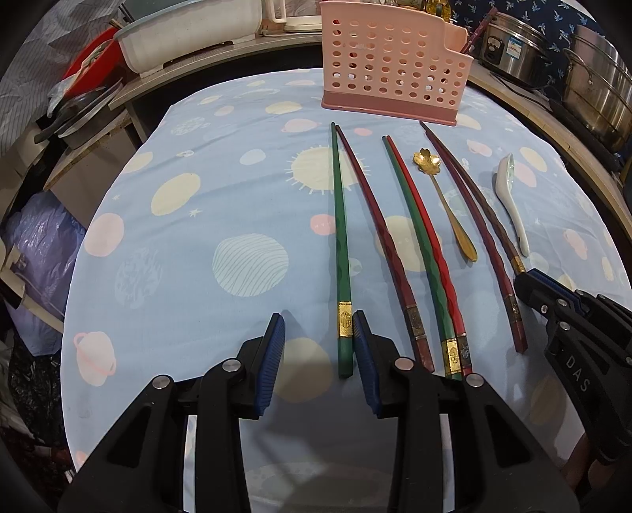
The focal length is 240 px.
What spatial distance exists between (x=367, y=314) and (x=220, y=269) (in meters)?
0.093

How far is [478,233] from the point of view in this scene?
6.14 inches

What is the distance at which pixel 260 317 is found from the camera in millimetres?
129

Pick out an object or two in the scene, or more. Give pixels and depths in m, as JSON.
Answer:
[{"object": "blue planet-print tablecloth", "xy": [236, 197], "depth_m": 0.180}, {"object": "dark red chopstick", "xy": [379, 220], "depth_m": 0.162}]

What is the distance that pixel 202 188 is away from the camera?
0.620 ft

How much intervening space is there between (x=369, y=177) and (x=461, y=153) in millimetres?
127

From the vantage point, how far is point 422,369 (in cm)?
7.0

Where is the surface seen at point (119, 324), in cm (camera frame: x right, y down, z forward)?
(-13.7, 4.8, 12.3)

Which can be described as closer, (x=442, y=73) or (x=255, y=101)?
(x=442, y=73)

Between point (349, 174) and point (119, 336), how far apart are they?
0.705 feet

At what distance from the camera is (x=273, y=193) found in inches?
7.12

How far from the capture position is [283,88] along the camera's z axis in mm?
317

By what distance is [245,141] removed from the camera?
0.226 metres

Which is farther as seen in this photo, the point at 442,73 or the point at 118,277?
the point at 442,73

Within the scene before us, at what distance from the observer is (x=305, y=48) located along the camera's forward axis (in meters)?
0.469

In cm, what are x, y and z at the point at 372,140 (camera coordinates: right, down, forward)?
(5.6, -11.7, 22.1)

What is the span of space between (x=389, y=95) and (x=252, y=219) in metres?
0.226

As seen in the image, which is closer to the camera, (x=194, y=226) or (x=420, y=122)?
(x=194, y=226)
